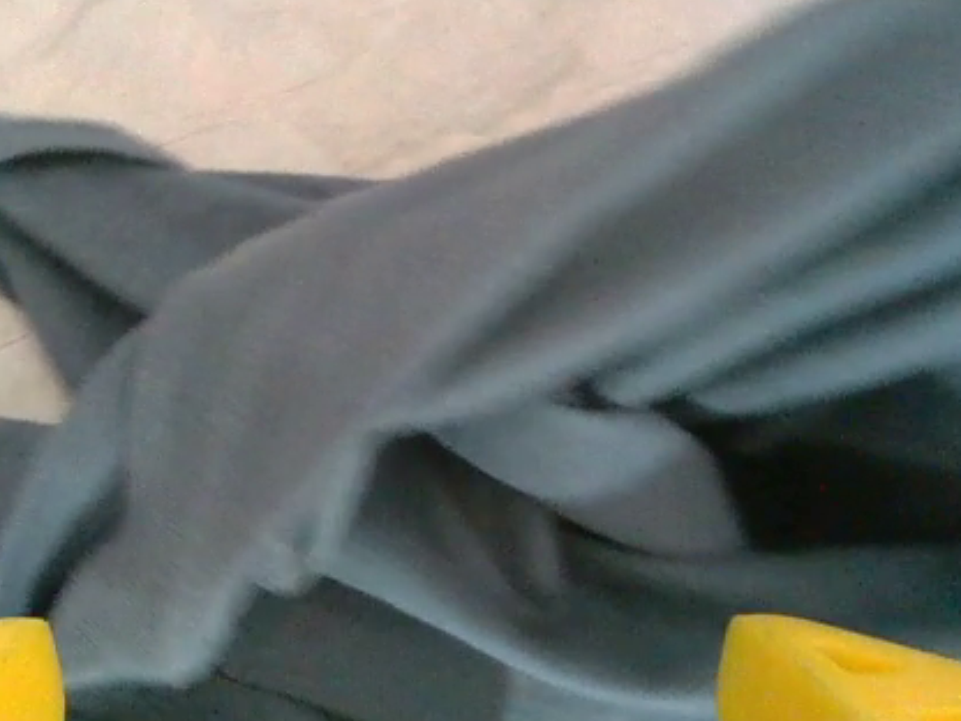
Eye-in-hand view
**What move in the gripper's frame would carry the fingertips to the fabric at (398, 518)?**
Right: 3 millimetres, then down: 41 millimetres, then forward: 77 millimetres

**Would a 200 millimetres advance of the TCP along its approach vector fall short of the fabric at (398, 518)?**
Nope

